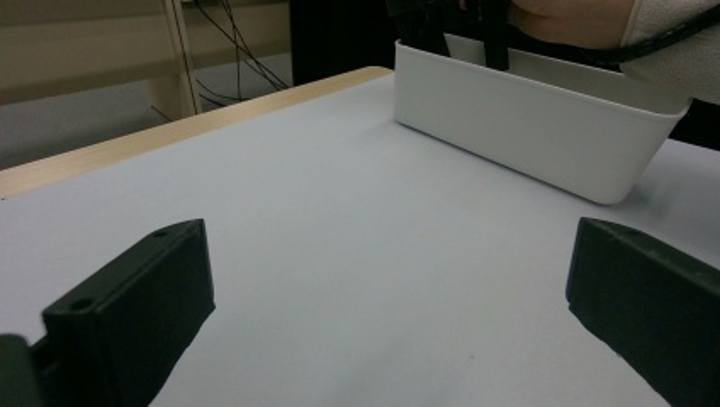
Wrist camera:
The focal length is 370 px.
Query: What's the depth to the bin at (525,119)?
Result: 34.4 cm
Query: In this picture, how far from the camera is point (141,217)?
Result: 29.0 cm
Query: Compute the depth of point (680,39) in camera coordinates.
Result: 26.9 cm
